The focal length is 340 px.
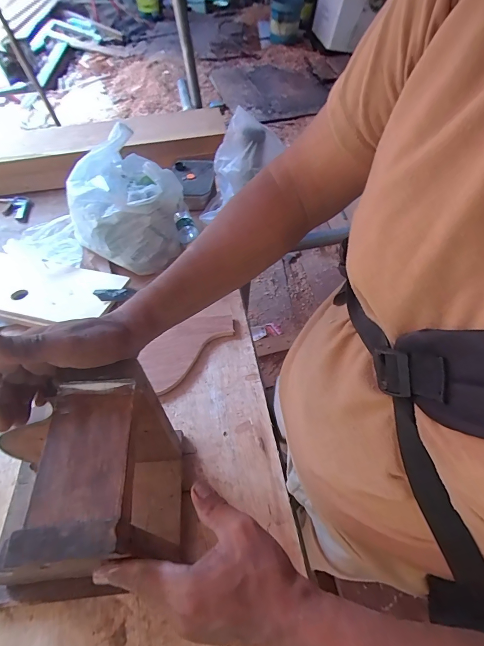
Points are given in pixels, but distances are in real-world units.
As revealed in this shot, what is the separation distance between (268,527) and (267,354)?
965 millimetres

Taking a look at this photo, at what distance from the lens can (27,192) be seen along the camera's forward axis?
0.99 m

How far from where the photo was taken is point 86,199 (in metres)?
0.69

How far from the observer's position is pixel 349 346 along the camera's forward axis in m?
0.26

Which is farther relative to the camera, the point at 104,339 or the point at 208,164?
the point at 208,164

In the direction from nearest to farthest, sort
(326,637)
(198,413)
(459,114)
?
(459,114) → (326,637) → (198,413)

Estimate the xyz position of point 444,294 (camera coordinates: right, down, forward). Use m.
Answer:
(0.111, -0.016, 0.184)

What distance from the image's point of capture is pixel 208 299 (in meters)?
0.36

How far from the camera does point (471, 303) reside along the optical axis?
0.574 ft

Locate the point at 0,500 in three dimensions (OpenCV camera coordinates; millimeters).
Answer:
(-378, 277, 523)

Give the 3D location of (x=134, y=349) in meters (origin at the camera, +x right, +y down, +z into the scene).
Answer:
(-0.106, 0.026, 0.332)

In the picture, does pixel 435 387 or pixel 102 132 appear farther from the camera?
pixel 102 132

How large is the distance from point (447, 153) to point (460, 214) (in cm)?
3.5

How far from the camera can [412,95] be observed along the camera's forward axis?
0.20 meters

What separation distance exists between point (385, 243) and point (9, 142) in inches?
44.51

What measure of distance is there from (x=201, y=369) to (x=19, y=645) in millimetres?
436

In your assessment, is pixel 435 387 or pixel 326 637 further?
pixel 326 637

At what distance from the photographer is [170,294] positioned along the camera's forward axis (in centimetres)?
33.5

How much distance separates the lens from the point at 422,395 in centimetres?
19.8

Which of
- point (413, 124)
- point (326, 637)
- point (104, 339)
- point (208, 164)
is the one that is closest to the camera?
point (413, 124)

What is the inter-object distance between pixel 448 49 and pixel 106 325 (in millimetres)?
297

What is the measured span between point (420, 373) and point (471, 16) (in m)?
0.18

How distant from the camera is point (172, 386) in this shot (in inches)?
24.35
